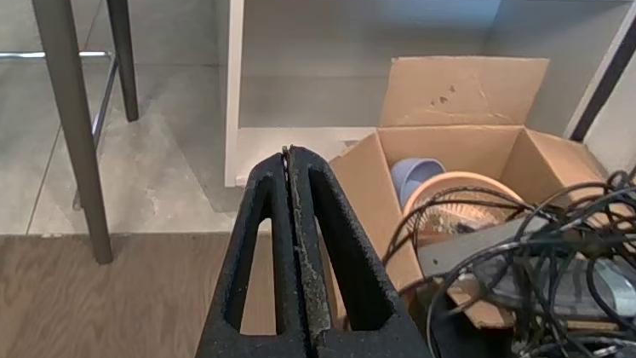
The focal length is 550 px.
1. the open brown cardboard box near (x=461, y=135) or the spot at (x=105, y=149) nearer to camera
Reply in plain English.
Between the spot at (x=105, y=149) and the open brown cardboard box near (x=461, y=135), the nearer to the camera turns out to be the open brown cardboard box near (x=461, y=135).
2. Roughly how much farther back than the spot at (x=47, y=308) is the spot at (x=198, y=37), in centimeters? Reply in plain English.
Behind the spot at (x=47, y=308), at a greater camera distance, sits the spot at (x=198, y=37), by 72.7 cm.
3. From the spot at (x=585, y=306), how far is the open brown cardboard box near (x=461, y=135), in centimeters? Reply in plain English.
distance from the spot at (x=585, y=306) to the open brown cardboard box near (x=461, y=135) is roughly 42.0 cm
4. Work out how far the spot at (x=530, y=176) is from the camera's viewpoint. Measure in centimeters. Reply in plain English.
Measured from the camera, the spot at (x=530, y=176) is 93.4 cm away.
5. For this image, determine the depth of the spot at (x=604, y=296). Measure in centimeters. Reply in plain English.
Relative to the camera, the spot at (x=604, y=296) sits at a depth of 58.7 cm.
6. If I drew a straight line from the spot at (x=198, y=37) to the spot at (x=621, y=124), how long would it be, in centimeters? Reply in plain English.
The real-world distance between the spot at (x=198, y=37) and the spot at (x=621, y=124) is approximately 108.0 cm.
